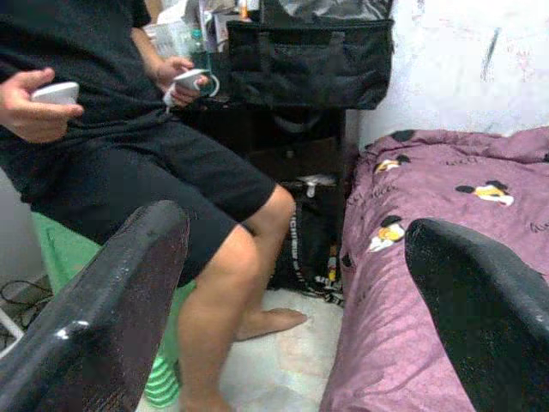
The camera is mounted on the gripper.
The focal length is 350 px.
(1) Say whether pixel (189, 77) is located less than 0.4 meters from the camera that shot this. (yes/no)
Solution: no
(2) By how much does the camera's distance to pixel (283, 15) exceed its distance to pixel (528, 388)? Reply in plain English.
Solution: Looks like 1.109 meters.
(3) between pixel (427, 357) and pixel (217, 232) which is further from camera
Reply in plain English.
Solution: The farther one is pixel (217, 232).
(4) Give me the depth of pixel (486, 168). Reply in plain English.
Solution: Looks like 1.025 meters.
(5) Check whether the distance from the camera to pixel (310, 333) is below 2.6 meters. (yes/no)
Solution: yes
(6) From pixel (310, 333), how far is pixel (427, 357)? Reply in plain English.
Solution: It comes to 0.593 meters.
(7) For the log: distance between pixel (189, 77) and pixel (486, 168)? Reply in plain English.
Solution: Straight line: 0.869 meters.
